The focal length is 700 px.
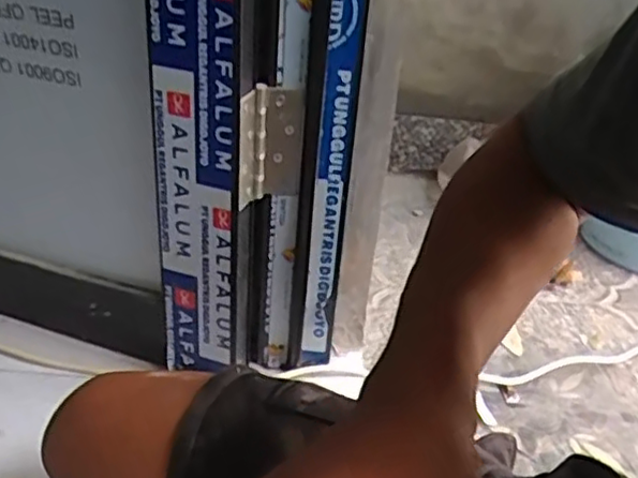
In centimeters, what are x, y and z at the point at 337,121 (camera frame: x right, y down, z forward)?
(1.5, -10.0, 59.4)

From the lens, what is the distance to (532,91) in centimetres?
139.9

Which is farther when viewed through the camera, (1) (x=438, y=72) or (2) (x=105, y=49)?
(1) (x=438, y=72)

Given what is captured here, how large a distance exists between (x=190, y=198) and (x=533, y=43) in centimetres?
92.1

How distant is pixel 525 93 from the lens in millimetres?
1401

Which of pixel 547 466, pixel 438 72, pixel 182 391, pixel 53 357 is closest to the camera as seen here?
pixel 182 391

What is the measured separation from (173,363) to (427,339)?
0.440 meters

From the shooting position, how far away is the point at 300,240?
66.2cm

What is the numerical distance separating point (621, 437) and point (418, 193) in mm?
643

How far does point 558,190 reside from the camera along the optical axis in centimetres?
40.2

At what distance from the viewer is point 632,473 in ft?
2.859

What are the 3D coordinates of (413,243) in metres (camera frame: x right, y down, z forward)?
(0.170, 0.009, 1.269)

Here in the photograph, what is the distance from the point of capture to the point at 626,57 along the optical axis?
0.337 m

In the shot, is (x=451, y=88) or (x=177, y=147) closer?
(x=177, y=147)

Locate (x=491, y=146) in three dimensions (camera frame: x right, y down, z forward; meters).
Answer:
(0.107, -0.058, 0.439)

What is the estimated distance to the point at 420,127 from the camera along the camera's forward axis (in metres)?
1.381

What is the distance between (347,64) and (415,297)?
26.0 centimetres

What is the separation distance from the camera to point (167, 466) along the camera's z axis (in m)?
0.430

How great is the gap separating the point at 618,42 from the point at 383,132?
1.025ft

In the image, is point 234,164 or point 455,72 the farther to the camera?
point 455,72

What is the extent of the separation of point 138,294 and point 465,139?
0.899 m

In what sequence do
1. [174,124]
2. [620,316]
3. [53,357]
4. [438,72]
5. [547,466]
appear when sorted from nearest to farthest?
[174,124] < [53,357] < [547,466] < [620,316] < [438,72]

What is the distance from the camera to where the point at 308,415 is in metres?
0.449
